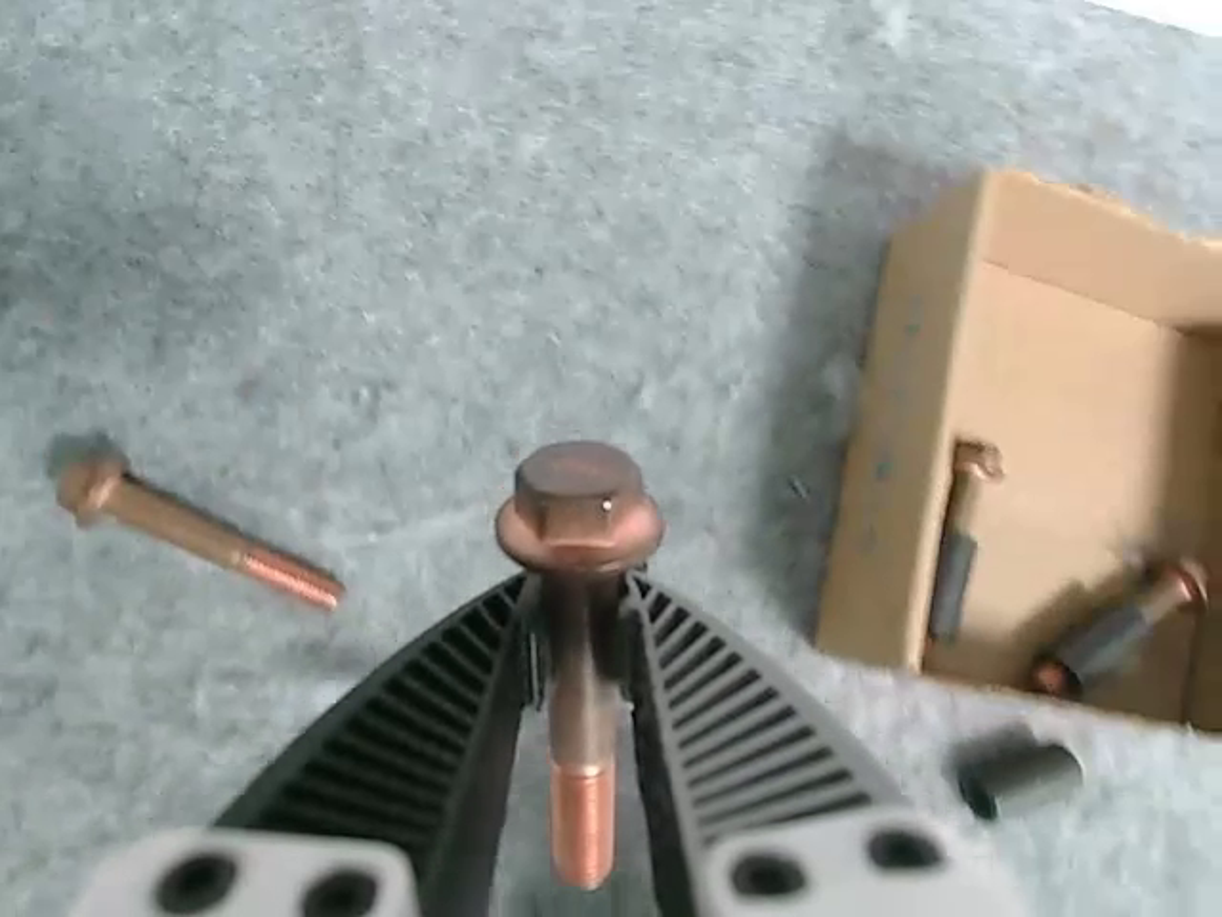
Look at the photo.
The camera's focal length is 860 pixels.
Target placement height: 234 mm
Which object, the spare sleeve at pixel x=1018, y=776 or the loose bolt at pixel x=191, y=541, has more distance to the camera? spare sleeve
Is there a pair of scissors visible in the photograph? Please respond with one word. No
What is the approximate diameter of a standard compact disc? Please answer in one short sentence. A standard compact disc is approximately 12 centimetres in diameter.
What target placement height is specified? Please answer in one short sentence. The specified target placement height is 234 mm.
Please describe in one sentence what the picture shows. A gripper with ribbed fingers holds a copper-toned flanged bolt above a mottled grey surface, on which lie another bolt, a dark cylindrical sleeve and an open cardboard box containing two bolts fitted with sleeves.
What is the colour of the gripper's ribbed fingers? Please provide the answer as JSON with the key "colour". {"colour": "black"}
